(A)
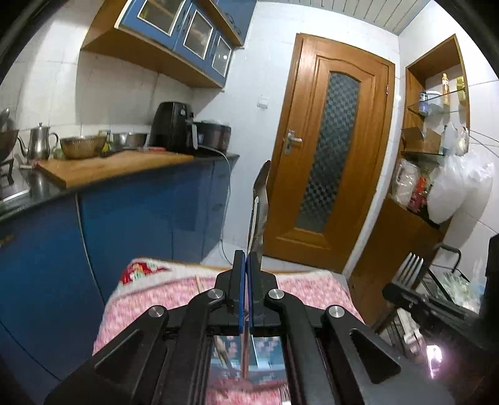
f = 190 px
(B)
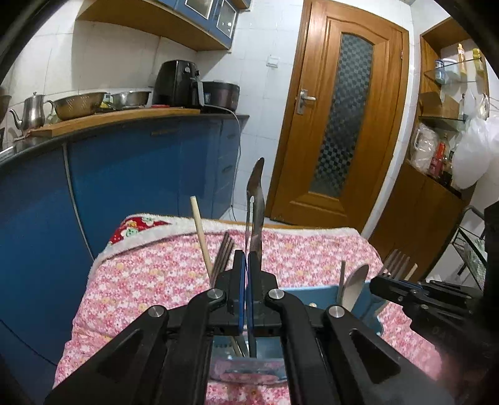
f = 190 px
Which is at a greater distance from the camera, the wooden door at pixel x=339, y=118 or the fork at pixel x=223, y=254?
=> the wooden door
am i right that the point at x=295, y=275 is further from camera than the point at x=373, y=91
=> no
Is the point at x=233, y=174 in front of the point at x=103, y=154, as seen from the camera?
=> no
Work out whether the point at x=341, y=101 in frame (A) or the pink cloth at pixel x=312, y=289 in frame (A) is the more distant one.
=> the point at x=341, y=101 in frame (A)
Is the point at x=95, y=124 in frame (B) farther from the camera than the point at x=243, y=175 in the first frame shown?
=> no
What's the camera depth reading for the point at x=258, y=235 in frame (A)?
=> 5.0 inches
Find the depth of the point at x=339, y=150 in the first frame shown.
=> 50.1 inches
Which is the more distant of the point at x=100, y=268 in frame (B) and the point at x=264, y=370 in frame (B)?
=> the point at x=100, y=268 in frame (B)
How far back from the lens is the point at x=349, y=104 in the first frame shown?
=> 45.1 inches
